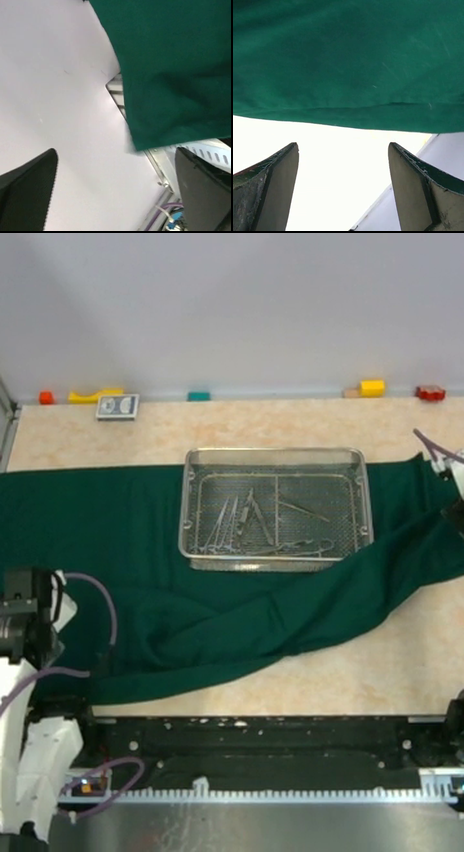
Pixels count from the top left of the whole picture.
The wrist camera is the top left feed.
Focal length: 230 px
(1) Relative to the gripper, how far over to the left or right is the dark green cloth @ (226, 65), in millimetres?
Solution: right by 92 millimetres
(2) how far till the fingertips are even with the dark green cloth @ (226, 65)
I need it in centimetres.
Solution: 7.8 centimetres
